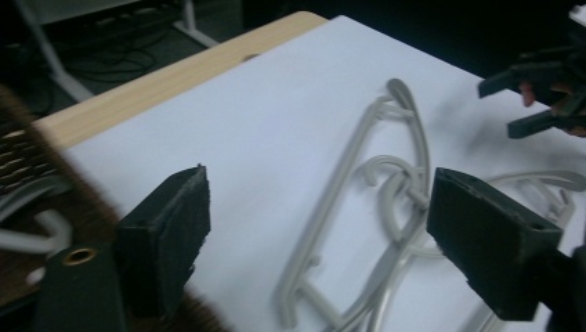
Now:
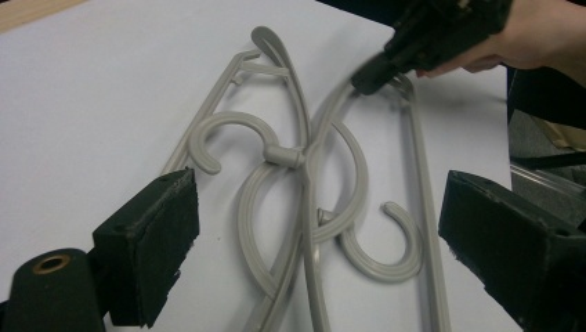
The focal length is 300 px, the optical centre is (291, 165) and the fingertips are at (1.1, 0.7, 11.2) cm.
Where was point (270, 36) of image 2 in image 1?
[400, 86]
